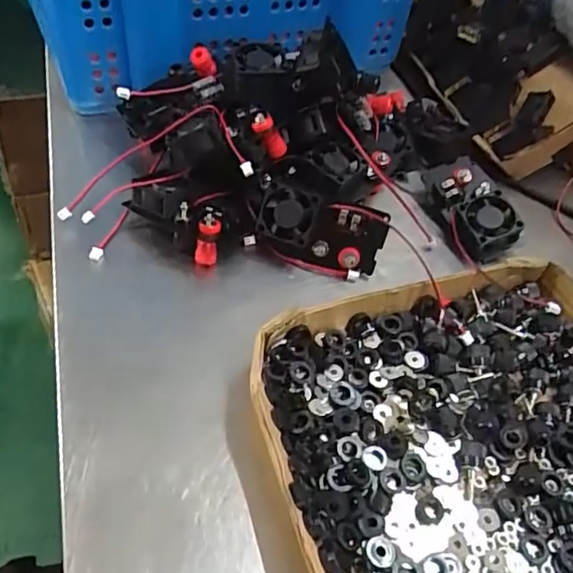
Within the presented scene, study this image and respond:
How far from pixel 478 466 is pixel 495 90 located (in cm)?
36.1

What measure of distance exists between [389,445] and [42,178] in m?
0.852

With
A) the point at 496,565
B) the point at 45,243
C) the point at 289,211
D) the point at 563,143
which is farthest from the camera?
the point at 45,243

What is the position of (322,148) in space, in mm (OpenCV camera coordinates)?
(28, -105, 435)

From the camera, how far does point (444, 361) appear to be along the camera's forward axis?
361 mm

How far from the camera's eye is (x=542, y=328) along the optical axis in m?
0.381

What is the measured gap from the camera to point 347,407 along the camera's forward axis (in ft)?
1.093

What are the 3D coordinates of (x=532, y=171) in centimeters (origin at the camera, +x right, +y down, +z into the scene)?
(21.4, -10.0, 49.5)

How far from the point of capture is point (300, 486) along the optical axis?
0.994ft

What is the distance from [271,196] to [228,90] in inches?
3.62

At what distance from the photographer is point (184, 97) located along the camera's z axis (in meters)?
0.449

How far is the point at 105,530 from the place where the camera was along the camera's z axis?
297mm

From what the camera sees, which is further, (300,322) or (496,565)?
(300,322)

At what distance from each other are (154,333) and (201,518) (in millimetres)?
139

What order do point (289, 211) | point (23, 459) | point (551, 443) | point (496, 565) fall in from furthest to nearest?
1. point (23, 459)
2. point (289, 211)
3. point (551, 443)
4. point (496, 565)

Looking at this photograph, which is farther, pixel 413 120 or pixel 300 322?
pixel 413 120

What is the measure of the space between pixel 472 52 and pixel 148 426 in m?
0.455

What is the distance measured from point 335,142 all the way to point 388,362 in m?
0.178

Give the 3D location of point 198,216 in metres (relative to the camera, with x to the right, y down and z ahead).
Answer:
(-0.063, -0.051, 0.413)

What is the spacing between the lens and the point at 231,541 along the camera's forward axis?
30.0cm

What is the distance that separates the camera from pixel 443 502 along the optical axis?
31.5 centimetres

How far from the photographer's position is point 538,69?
0.515m

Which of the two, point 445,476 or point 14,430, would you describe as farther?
point 14,430
